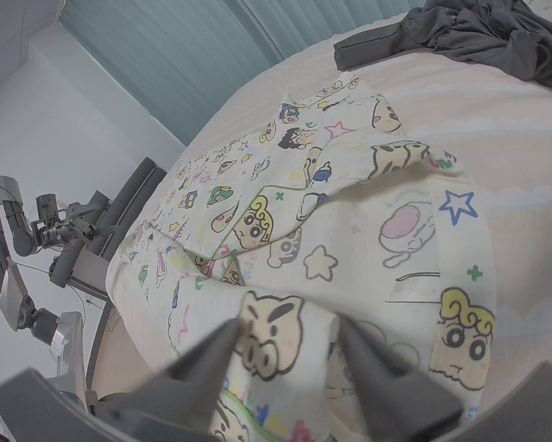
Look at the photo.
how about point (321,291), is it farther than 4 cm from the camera Yes.
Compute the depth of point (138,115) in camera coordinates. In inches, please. 66.1 in.
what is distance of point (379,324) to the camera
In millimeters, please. 78 mm.
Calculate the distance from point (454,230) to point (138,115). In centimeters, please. 262.7 cm.
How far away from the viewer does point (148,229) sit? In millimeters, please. 351 mm.
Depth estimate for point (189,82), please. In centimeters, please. 146.2 cm.
